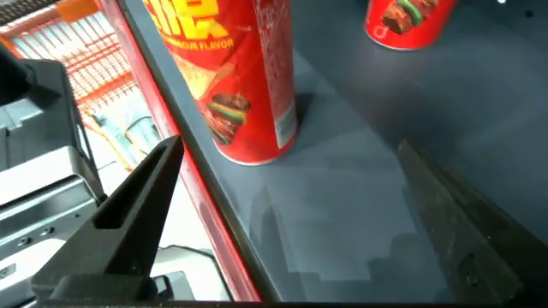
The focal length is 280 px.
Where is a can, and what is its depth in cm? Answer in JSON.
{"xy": [404, 21], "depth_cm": 24.0}
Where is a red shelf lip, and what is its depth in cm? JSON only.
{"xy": [244, 291], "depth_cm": 17.8}
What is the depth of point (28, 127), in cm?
37.5
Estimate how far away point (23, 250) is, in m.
0.313
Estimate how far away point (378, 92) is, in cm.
24.0
